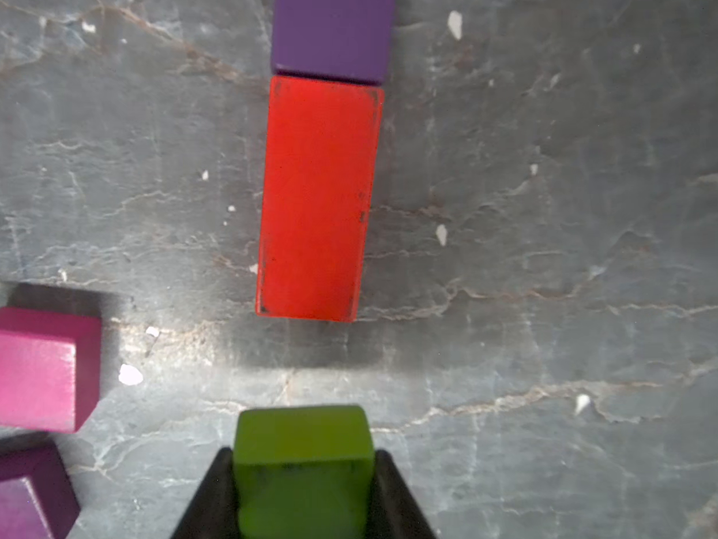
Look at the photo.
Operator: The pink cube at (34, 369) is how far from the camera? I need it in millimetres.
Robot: Approx. 103 mm.
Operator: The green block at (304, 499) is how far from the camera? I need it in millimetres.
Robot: Approx. 87 mm.
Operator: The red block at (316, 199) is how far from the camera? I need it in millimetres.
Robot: Approx. 102 mm.
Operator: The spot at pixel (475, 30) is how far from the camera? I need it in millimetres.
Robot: Approx. 112 mm.
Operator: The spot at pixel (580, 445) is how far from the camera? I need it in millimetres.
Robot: Approx. 157 mm.
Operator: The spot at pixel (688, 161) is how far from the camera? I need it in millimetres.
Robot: Approx. 133 mm.
